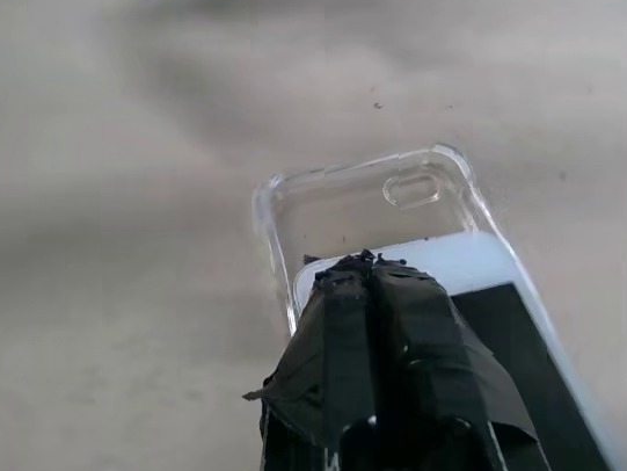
| viewer distance to pixel <554, 196> | 0.12 m |
| closer one (pixel <512, 389>, pixel <453, 238>) | pixel <512, 389> |
| nearer item, pixel <564, 231> vs pixel <262, 383> | pixel <262, 383> |
| camera-to-pixel <395, 267> distance | 0.10 m |
